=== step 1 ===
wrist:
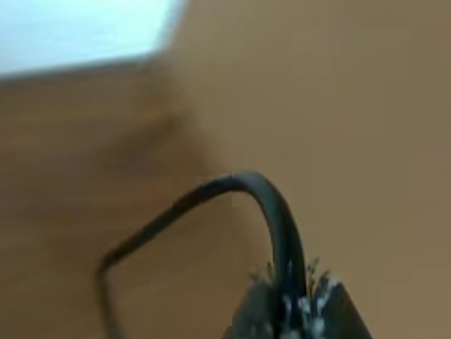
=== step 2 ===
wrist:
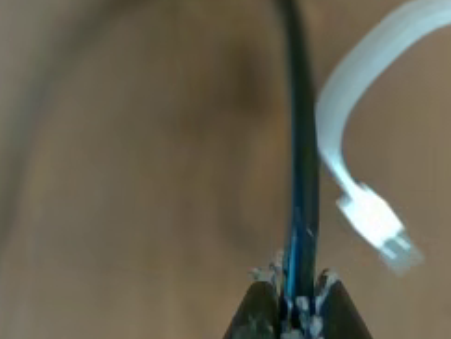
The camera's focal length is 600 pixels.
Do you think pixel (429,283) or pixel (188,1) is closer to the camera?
pixel (429,283)
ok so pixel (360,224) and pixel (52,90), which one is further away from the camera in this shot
pixel (52,90)
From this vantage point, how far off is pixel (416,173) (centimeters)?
22.3 centimetres
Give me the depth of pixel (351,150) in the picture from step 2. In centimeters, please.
23.5 centimetres
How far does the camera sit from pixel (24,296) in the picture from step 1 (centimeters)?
38.3 centimetres
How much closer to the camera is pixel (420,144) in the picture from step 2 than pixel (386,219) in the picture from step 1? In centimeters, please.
14.2 centimetres
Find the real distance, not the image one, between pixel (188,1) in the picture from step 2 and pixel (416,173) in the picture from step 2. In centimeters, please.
13.3 centimetres
